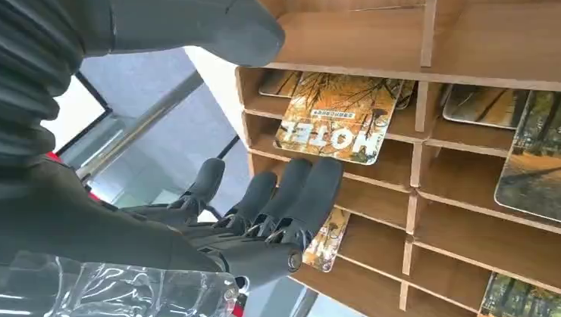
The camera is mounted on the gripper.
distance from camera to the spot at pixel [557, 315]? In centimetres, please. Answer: About 13.0 cm.
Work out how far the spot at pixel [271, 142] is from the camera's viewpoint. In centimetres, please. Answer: About 19.6 cm.
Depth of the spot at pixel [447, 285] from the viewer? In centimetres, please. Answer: About 15.4 cm.
